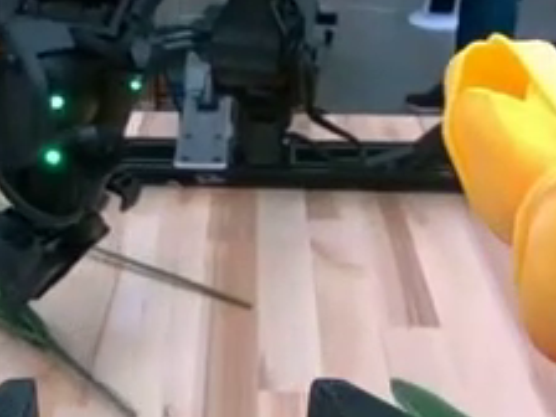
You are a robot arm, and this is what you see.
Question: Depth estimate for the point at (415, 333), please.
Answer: 61.0 cm

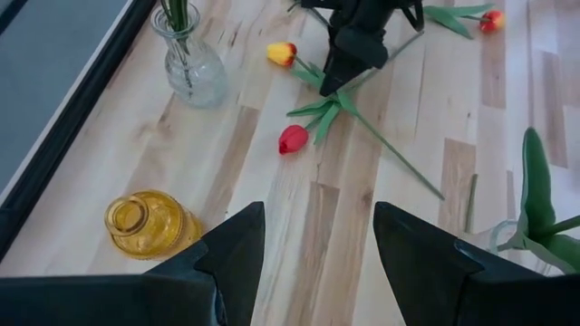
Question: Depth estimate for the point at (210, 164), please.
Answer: 39.0 cm

